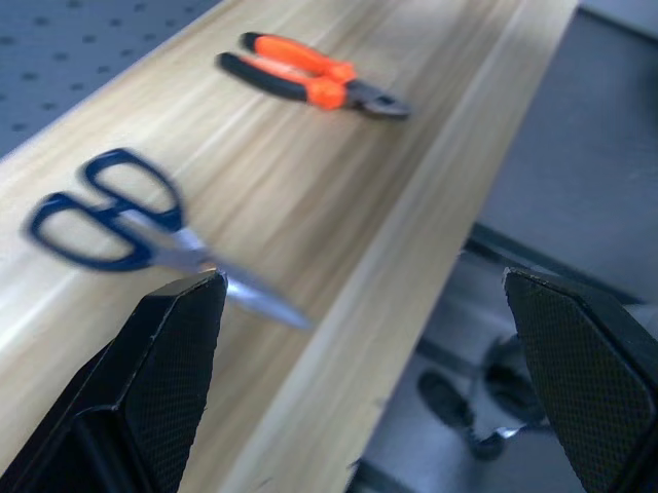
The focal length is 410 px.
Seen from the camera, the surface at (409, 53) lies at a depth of 356 mm.
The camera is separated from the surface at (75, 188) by 257 mm.
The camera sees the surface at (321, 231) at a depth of 264 mm.
